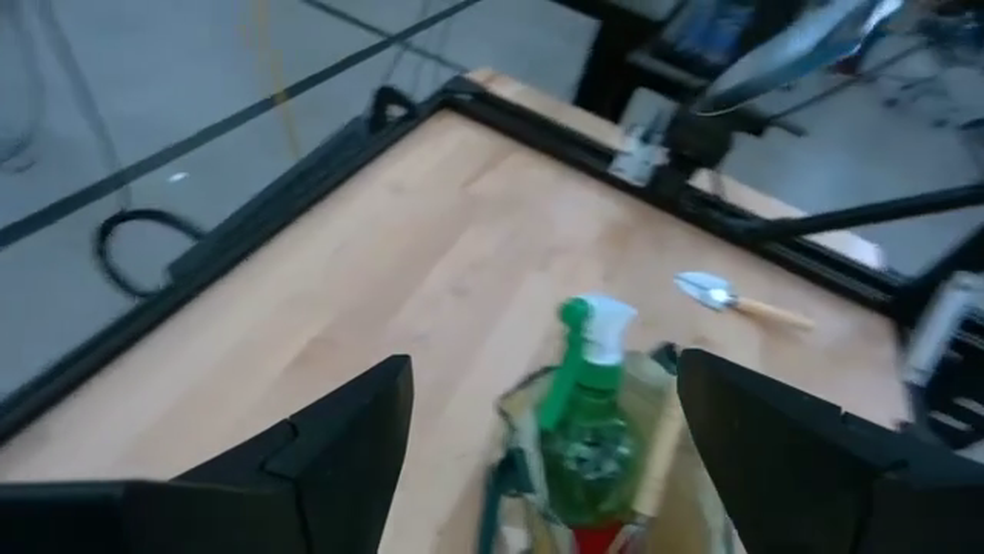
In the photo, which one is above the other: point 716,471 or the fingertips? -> the fingertips
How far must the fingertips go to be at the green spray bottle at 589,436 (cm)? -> about 22.8 centimetres
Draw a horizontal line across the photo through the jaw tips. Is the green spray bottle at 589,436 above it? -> no
